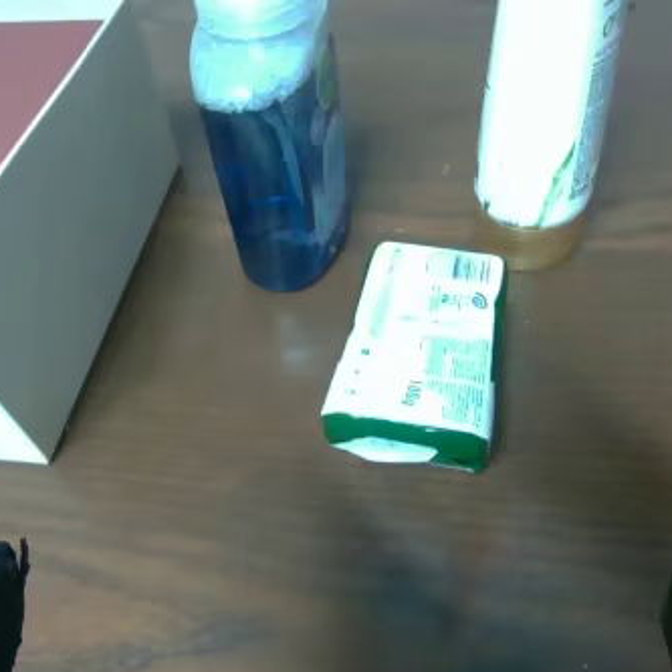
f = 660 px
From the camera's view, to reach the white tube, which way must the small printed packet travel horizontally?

right

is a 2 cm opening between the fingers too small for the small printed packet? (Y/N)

Y

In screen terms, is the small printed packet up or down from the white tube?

down

